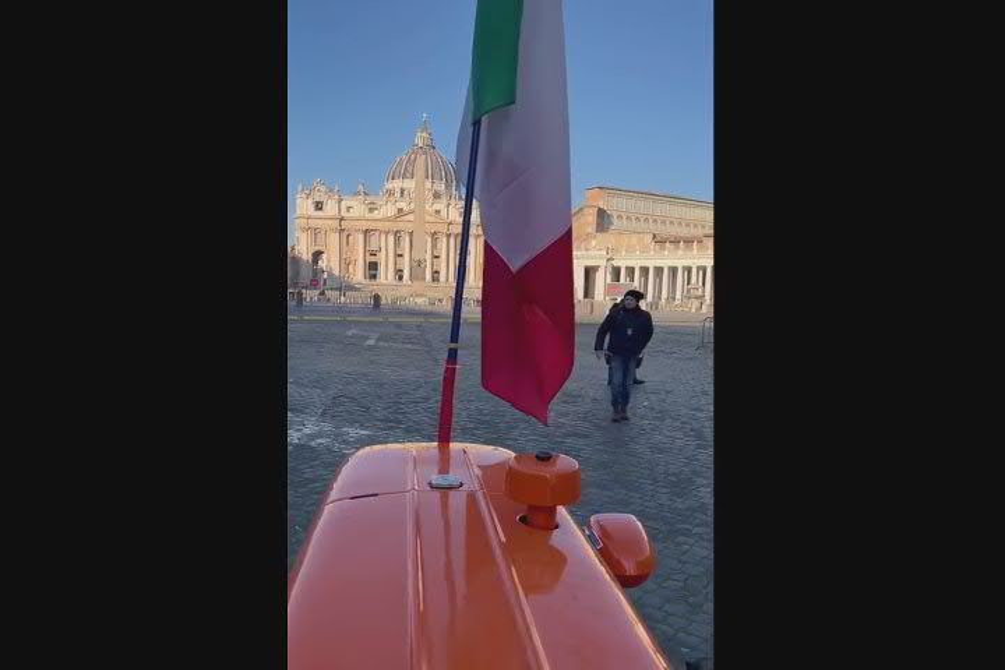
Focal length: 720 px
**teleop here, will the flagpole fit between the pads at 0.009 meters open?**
no

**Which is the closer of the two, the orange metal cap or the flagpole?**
the orange metal cap

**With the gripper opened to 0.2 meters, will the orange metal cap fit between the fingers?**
yes

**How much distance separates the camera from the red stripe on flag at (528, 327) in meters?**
approx. 1.7 meters

